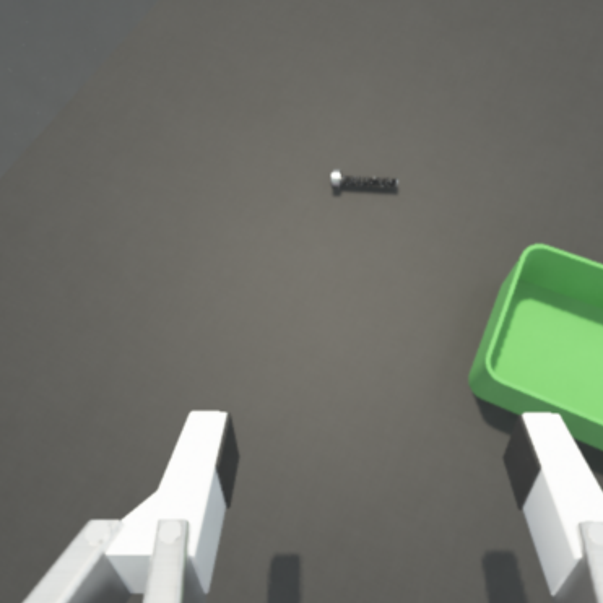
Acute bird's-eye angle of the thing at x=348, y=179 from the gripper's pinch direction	5 deg
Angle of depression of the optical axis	67 deg
